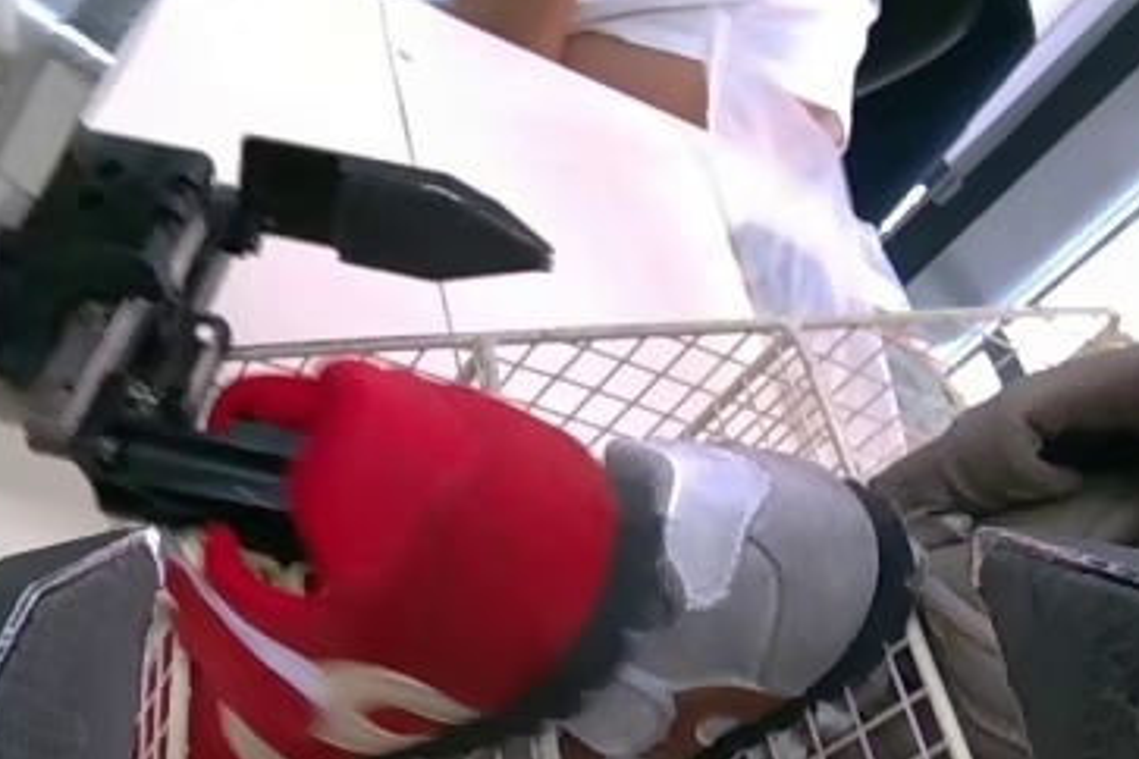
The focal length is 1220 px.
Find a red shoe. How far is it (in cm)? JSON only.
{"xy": [475, 575], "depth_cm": 19.9}
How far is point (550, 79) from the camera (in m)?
0.742
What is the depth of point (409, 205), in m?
0.276
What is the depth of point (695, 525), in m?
0.235
